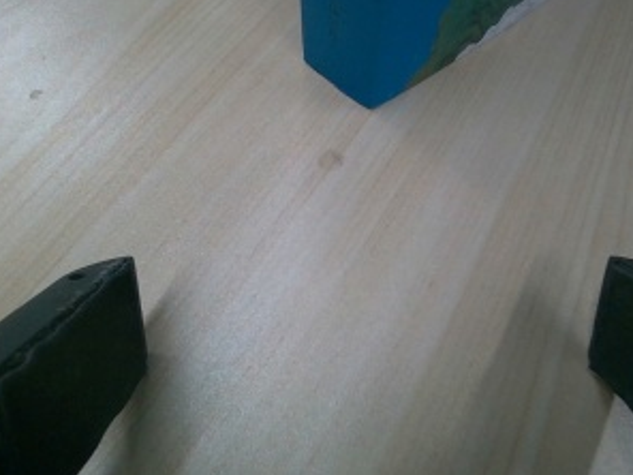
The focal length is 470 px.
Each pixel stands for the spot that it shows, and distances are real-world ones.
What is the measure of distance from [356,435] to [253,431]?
0.066 feet

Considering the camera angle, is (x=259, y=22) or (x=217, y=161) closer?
(x=217, y=161)

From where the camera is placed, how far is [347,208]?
0.114 meters

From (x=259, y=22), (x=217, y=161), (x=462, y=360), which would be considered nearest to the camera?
(x=462, y=360)

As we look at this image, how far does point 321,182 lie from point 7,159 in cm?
8.2

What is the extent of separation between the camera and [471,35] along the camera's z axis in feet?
0.437

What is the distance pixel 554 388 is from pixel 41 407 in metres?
0.092

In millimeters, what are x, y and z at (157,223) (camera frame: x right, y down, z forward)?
(-38, -3, 112)

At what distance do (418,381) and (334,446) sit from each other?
2.1 cm

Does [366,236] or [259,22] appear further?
[259,22]

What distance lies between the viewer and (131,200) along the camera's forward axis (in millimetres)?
115

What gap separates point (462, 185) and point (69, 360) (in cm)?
9.4

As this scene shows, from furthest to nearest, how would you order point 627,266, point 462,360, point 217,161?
1. point 217,161
2. point 462,360
3. point 627,266

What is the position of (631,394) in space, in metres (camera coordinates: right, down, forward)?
(0.052, 0.026, 0.075)

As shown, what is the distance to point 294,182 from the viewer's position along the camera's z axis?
0.117 metres

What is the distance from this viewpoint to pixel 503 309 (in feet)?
0.334

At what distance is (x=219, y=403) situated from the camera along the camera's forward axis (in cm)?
9.3

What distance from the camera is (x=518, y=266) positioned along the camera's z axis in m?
0.107

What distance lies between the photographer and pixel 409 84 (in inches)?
5.12

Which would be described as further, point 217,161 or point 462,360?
point 217,161

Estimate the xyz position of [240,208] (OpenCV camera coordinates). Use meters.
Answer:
(-0.018, -0.007, 0.114)

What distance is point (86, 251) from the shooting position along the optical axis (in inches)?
4.26

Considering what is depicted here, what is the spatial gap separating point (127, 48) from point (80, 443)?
0.115 meters
